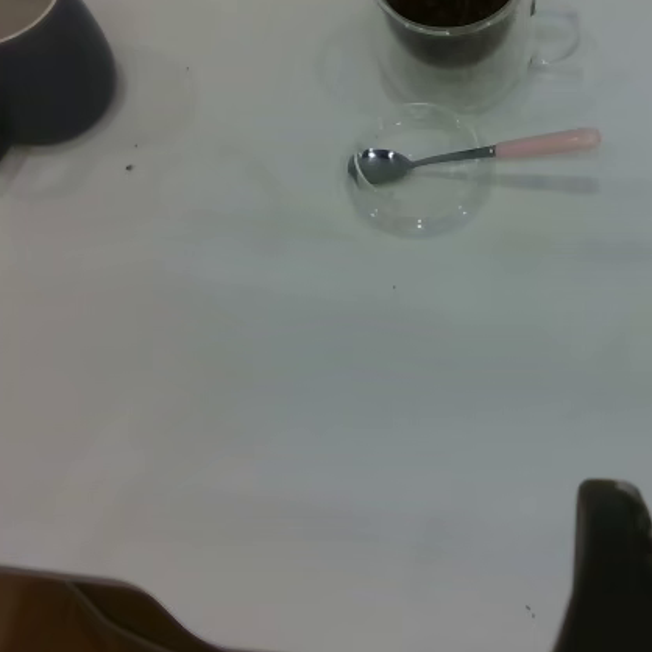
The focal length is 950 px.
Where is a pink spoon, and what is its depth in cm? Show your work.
Position in the image: (381, 166)
Opposite edges: (348, 169), (596, 145)
Apparent size = √((596 − 348)² + (169 − 145)²) = 249 px
Actual size ≈ 14.9 cm
Depth = focal length × actual size / apparent size = 950 × 14.9 / 249 = 56.8 cm
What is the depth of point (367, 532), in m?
0.466
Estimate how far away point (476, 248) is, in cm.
54.0
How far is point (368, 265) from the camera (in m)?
0.537
